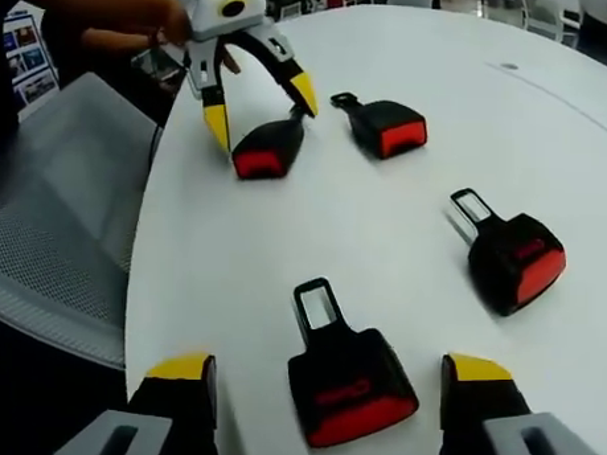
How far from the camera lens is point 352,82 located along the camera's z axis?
37.4 centimetres

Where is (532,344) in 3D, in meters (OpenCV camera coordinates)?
(0.121, 0.061, 0.101)

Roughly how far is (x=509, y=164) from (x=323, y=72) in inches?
14.28

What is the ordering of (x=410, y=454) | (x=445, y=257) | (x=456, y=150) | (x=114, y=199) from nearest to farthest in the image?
(x=410, y=454) < (x=445, y=257) < (x=456, y=150) < (x=114, y=199)

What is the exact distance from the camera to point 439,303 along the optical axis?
0.444ft

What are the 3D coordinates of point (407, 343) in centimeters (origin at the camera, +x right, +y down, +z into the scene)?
(5.3, 5.9, 12.6)

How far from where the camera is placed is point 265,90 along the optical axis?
1.435 ft

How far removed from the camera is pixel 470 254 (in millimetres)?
141

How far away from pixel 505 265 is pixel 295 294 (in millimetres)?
118

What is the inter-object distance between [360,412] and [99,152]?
1.439 feet

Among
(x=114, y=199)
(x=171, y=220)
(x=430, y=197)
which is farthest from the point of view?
(x=114, y=199)

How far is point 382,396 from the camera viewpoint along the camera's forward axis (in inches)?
3.54

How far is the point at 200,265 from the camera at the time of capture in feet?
0.65

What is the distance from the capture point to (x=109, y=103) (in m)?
0.35

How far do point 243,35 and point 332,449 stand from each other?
0.35 meters

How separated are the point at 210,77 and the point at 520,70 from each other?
52.3cm

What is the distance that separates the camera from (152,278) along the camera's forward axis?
0.20m

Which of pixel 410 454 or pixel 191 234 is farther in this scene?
pixel 191 234

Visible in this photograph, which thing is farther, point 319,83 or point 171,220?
point 319,83

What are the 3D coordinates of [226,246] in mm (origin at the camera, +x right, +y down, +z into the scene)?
(-57, 14, 204)

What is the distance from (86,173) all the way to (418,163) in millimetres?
394

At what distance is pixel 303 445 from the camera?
103mm

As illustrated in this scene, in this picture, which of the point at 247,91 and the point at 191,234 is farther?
the point at 247,91
